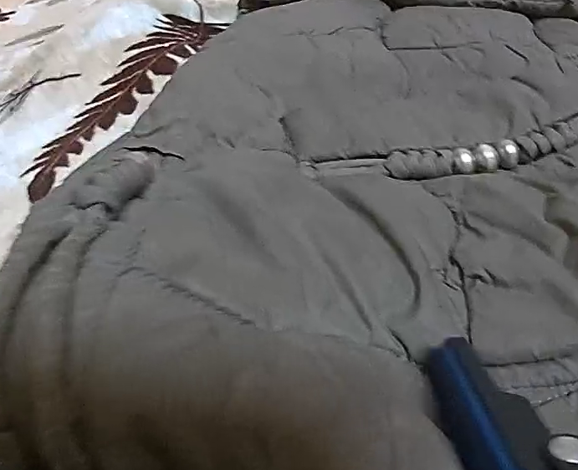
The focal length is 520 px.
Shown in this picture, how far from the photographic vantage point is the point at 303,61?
236 mm

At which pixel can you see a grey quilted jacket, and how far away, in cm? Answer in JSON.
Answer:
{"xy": [506, 187], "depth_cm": 16.4}

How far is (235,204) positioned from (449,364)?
0.244 ft

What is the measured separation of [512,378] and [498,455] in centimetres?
4.1

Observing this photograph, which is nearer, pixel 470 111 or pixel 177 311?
pixel 177 311

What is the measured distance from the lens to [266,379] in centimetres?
9.3

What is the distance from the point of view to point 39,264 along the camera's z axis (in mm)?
118

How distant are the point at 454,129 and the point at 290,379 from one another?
0.449ft

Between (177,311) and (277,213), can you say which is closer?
(177,311)

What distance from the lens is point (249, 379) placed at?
0.09 m

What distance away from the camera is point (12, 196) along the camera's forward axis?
224 mm

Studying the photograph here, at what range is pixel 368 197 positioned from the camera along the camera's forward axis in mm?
160

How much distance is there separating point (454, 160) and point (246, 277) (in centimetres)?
9.7

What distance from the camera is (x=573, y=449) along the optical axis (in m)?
0.07

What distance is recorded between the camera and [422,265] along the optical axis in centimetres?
14.1

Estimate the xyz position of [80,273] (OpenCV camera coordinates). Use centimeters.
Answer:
(-4.9, 0.9, 11.4)

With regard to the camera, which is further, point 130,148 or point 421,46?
point 421,46

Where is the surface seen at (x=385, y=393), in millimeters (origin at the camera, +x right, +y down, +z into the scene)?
(18, 29, 90)
